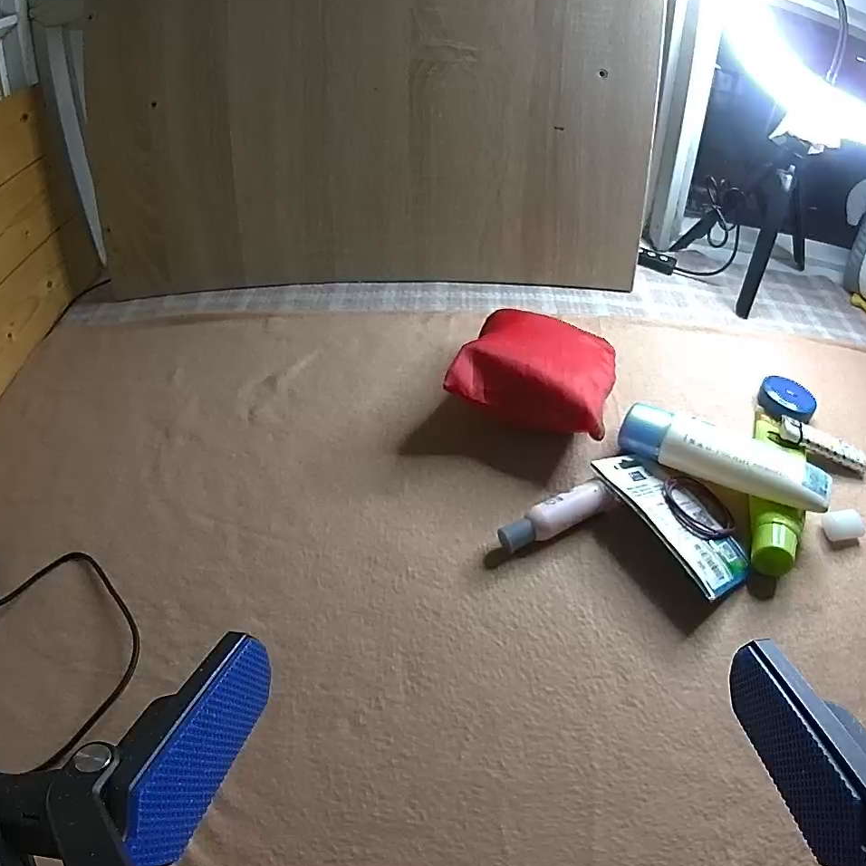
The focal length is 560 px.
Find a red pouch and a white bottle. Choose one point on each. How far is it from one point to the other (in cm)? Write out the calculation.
Red pouch: at (541, 373), depth ≈ 34.6 cm
White bottle: at (681, 442), depth ≈ 33.7 cm
Difference in the image plane ≈ 9.8 cm
Depth difference = 34.6 - 33.7 = 0.9 cm
Straight-line distance = √(difference in the image plane² + depth difference²) = √(9.8² + 0.9²) = 9.8 cm
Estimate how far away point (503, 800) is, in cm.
22.7
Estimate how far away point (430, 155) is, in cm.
42.9
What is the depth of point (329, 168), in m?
0.431
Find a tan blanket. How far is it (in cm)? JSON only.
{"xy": [500, 802], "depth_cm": 22.6}
